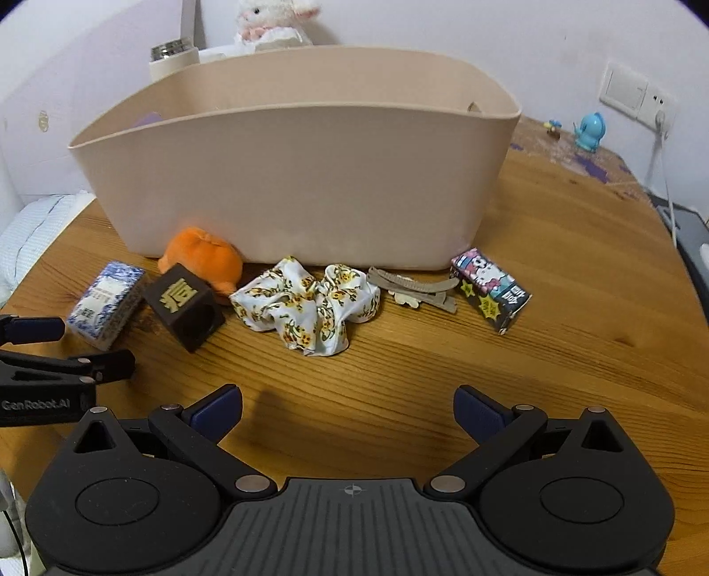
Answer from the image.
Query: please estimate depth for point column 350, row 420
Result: 0.162 meters
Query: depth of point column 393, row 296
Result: 0.202 meters
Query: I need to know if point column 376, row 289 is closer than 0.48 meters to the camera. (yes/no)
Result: Yes
